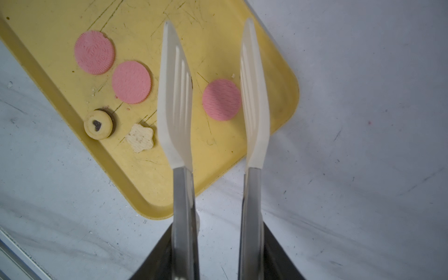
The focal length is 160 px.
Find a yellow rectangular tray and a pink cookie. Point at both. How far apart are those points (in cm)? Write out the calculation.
Yellow rectangular tray: at (42, 26), depth ≈ 17.3 cm
Pink cookie: at (94, 48), depth ≈ 17.0 cm
Offset in the image plane ≈ 6.4 cm
Depth offset = 17.3 - 17.0 = 0.3 cm
Total distance = √(offset in the image plane² + depth offset²) = √(6.4² + 0.3²) = 6.4 cm
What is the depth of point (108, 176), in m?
0.172
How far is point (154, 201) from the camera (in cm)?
18.6
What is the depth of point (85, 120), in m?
0.170
